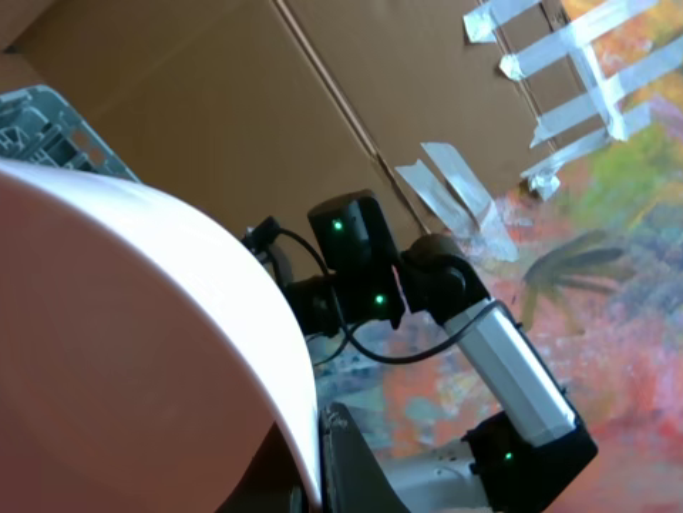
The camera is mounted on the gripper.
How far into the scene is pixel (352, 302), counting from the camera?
I'd estimate 45.5 centimeters.
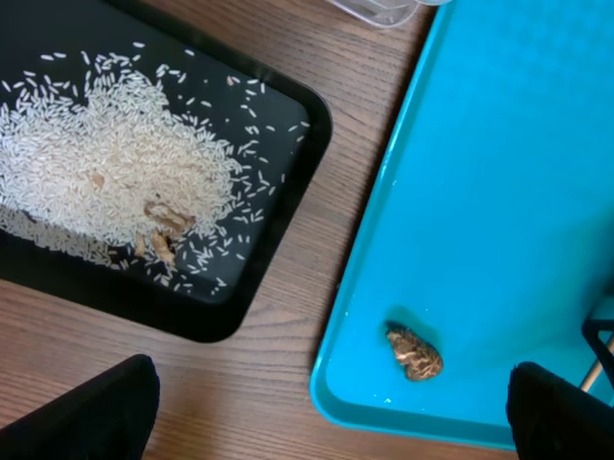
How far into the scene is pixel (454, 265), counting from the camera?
I'd estimate 33.4 centimeters.
